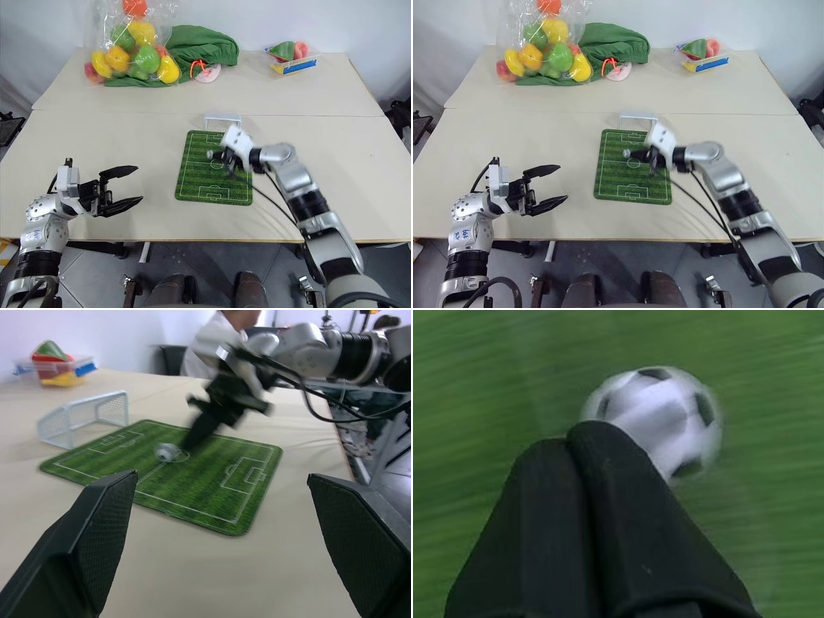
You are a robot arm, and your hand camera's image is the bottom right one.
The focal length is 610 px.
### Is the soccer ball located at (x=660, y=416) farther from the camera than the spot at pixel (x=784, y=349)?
No

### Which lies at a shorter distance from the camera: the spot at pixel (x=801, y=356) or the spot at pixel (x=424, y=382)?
spot at pixel (x=424, y=382)

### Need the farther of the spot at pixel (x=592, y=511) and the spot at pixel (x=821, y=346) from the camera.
spot at pixel (x=821, y=346)

